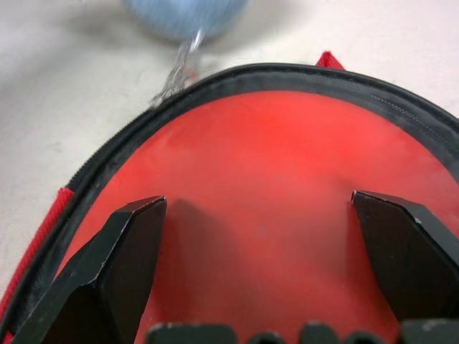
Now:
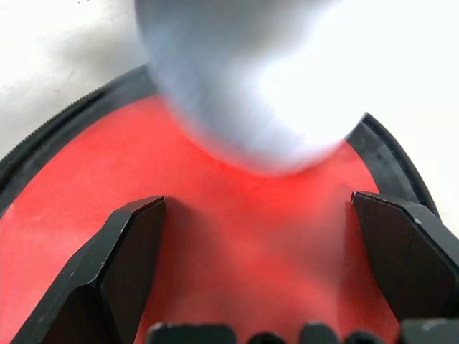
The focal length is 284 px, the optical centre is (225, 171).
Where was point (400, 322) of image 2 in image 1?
on the gripper
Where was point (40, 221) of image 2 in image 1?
hidden
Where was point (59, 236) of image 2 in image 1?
hidden
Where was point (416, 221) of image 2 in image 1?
on the gripper
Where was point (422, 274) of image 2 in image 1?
on the gripper
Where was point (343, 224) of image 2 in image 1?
moved
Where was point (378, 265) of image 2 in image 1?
on the gripper
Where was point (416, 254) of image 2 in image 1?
on the gripper
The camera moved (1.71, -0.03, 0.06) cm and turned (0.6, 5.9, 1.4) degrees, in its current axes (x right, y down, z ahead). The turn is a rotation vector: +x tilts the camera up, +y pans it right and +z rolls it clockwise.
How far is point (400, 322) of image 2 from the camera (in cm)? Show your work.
Same point in image 1: it moves with the camera, so can't triangulate
Depth ≈ 7.5 cm
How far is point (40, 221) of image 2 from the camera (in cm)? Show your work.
Same point in image 1: hidden, so can't triangulate
Depth ≈ 9.9 cm
